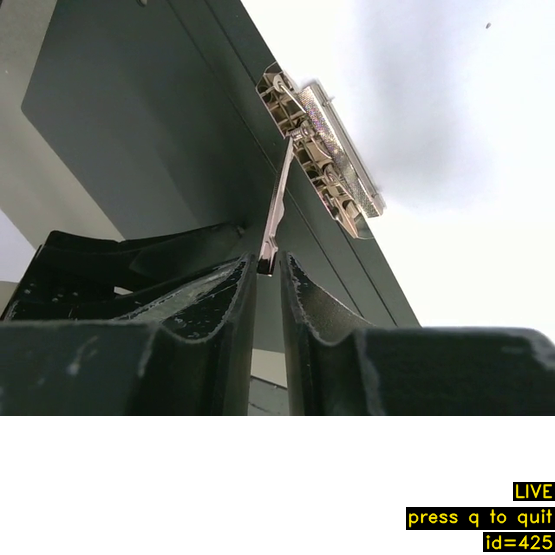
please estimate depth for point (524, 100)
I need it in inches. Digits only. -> 4.4
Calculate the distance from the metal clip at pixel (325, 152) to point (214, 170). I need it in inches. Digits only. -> 3.4
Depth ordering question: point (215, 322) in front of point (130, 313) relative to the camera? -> Yes
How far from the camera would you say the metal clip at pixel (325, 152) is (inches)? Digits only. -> 6.3
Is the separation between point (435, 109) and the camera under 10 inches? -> Yes
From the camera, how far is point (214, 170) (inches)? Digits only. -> 8.6
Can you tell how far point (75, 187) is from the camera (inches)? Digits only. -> 14.0
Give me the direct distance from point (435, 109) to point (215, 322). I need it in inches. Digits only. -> 4.4
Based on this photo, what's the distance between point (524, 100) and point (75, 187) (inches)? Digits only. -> 15.1
